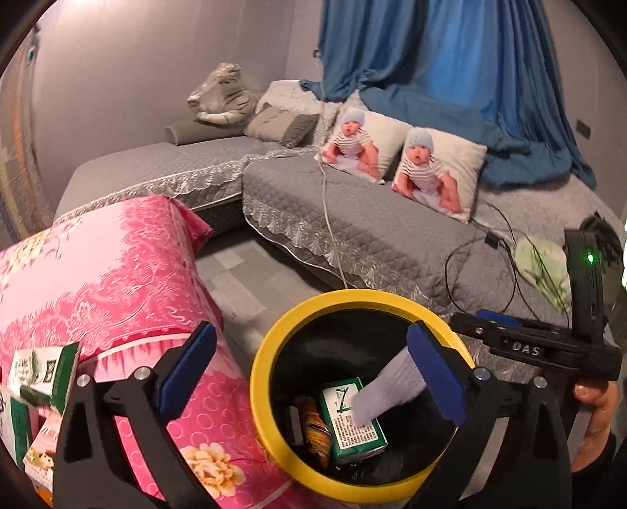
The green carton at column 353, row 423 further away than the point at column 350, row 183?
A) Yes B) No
B) No
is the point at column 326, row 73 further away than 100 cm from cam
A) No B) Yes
B) Yes
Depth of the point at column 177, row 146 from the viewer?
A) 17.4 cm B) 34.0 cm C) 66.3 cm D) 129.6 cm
D) 129.6 cm
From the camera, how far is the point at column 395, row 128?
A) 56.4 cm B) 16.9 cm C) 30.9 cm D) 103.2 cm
D) 103.2 cm
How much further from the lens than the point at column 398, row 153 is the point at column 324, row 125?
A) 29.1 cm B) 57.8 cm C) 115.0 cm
A) 29.1 cm
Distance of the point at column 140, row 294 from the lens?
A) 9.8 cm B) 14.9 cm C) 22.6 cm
C) 22.6 cm
